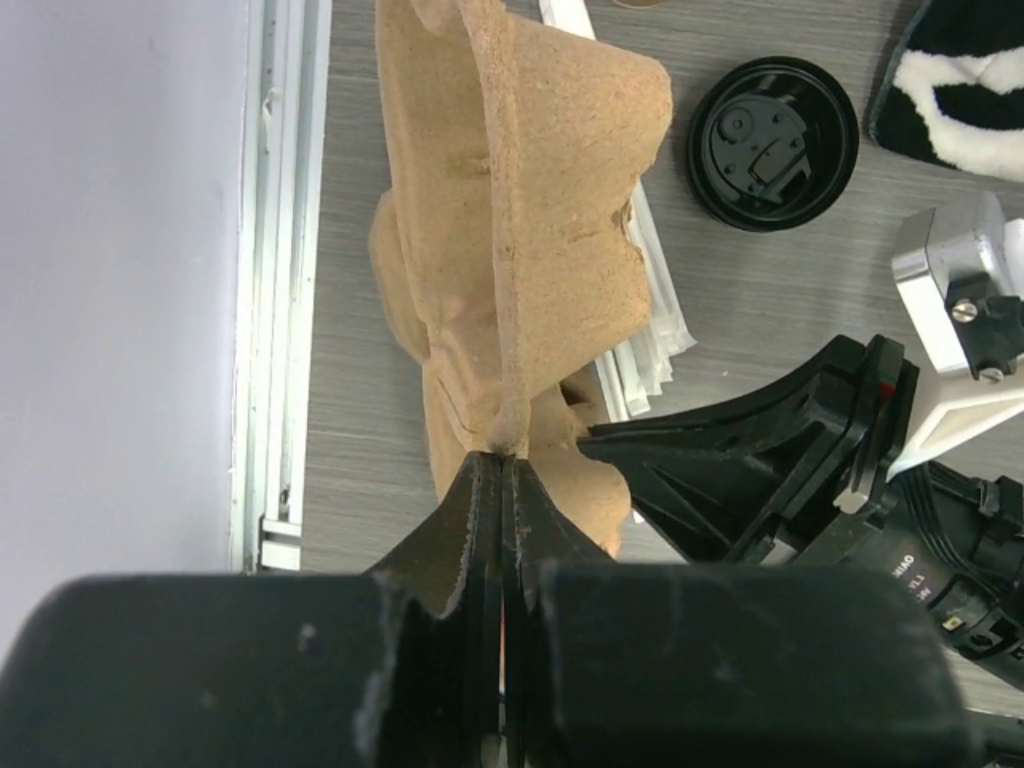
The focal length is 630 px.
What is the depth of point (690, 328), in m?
0.398
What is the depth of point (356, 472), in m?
0.438
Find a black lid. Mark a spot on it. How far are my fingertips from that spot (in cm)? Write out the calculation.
Where the fingertips would meet: pixel (499, 464), depth ≈ 14.9 cm
Black lid: pixel (773, 143), depth ≈ 35.0 cm
Ahead = object depth − fingertip depth = 35.0 − 14.9 = 20.1 cm
Right of the fingertips ≈ 14.9 cm
Down from the fingertips ≈ -15.5 cm
Straight-line distance = √(ahead² + right² + down²) = √(20.1² + 14.9² + (-15.5)²) = 29.4 cm
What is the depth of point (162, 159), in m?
0.357
